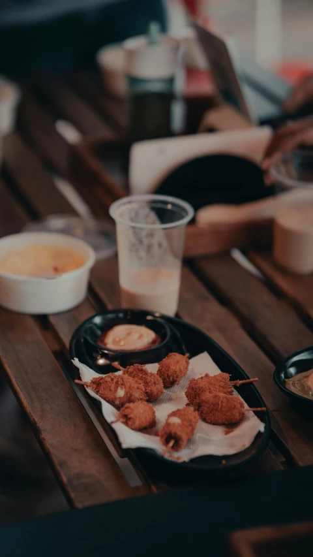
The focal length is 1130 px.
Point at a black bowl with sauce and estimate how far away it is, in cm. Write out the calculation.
Location: (122, 356)
Opposite edges: (71, 342), (180, 338)
Span in the image = sqrt((180 - 71)^2 + (342 - 338)^2) = 109 px
True span: about 10.8 cm
Depth = focal length * true span / span in the image = 1130 * 10.8 / 109 = 112.0 cm
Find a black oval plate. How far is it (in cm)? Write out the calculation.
Location: (226, 366)
Opposite edges: (111, 311), (259, 454)
Span in the image = sqrt((259 - 111)^2 + (454 - 311)^2) = 206 px
True span: about 19.4 cm
Depth = focal length * true span / span in the image = 1130 * 19.4 / 206 = 106.4 cm
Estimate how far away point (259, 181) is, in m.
1.389
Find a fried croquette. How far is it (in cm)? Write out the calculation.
Location: (211, 386)
Opposite edges: (184, 392), (255, 378)
Span in the image = sqrt((255 - 184)^2 + (392 - 378)^2) = 72 px
True span: about 6.5 cm
Depth = focal length * true span / span in the image = 1130 * 6.5 / 72 = 102.0 cm
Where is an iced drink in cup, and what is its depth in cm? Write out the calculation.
Location: (150, 250)
Opposite edges: (150, 195), (151, 310)
Span in the image = sqrt((151 - 150)^2 + (310 - 195)^2) = 115 px
True span: about 12.2 cm
Depth = focal length * true span / span in the image = 1130 * 12.2 / 115 = 119.9 cm
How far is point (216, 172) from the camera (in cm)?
137.5
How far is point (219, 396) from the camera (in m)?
0.996
